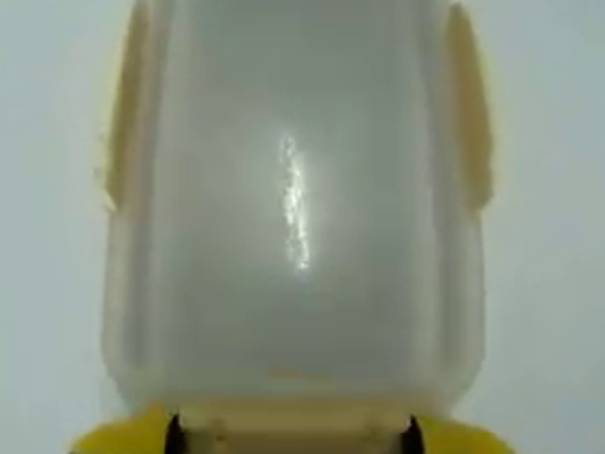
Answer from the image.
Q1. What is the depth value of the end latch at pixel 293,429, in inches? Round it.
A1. I'd estimate 4in.

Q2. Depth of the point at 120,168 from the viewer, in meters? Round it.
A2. About 0.14m.

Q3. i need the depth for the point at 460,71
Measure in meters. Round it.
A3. Maybe 0.15m.

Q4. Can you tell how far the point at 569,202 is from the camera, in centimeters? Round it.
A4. Estimated at 14cm.

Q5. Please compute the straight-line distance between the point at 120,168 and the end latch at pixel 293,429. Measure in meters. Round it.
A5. It comes to 0.09m.

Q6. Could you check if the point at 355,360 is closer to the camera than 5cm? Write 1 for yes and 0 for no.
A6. 0

